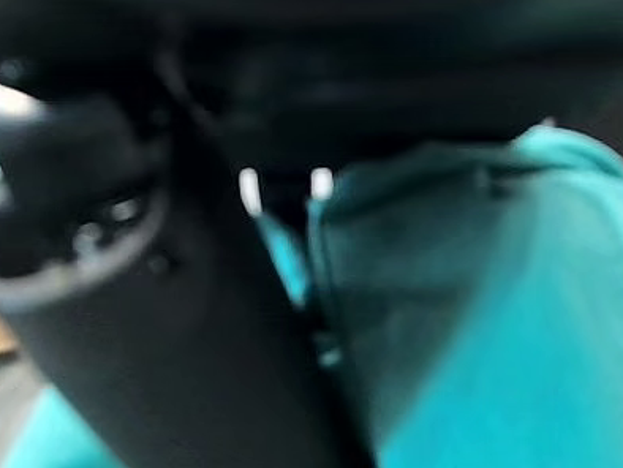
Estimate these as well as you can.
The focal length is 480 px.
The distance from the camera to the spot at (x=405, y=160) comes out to 9.8 cm.
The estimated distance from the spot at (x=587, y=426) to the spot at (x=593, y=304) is 2.2 cm.
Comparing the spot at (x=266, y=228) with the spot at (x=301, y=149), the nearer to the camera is the spot at (x=301, y=149).
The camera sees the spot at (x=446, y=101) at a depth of 7.9 cm.
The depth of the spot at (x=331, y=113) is 7.9 cm.
